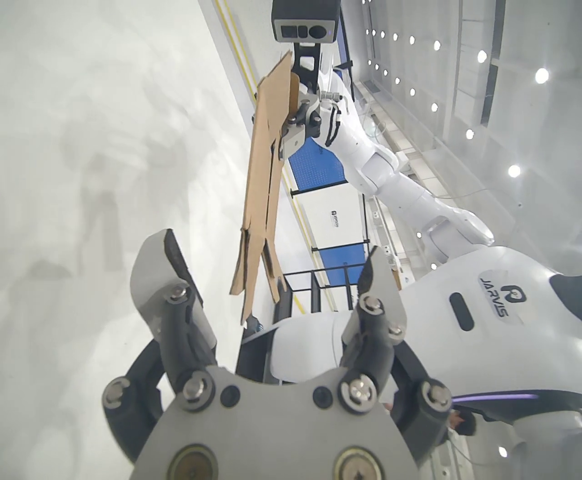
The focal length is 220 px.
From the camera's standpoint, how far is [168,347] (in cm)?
6.8

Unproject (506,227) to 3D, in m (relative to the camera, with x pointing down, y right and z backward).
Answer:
(-0.299, 4.035, -3.584)

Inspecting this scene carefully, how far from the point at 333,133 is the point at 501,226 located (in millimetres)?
5140

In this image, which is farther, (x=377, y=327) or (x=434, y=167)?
(x=434, y=167)

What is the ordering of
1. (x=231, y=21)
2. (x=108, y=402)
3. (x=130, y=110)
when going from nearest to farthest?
1. (x=108, y=402)
2. (x=130, y=110)
3. (x=231, y=21)

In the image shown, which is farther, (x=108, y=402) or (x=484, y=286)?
(x=484, y=286)

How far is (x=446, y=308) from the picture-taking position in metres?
0.38

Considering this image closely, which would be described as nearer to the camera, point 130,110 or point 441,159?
point 130,110

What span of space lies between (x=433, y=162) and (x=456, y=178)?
744 millimetres

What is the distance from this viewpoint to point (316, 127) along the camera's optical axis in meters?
0.26

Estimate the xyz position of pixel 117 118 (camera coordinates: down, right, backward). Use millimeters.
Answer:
(-142, -182, -235)

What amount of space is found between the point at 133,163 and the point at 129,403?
0.27 meters

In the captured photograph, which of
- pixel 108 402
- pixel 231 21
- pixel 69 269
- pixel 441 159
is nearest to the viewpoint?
pixel 108 402

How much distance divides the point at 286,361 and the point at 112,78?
0.62 m

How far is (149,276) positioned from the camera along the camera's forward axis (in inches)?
3.26

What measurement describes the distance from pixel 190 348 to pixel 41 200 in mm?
195

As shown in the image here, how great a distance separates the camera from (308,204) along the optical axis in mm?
3731

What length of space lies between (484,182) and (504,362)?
5350mm

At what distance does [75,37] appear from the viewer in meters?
0.19

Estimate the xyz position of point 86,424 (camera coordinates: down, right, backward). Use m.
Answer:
(0.147, -0.155, -0.158)

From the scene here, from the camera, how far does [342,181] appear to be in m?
3.30

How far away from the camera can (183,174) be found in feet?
1.10

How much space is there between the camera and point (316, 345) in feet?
1.72
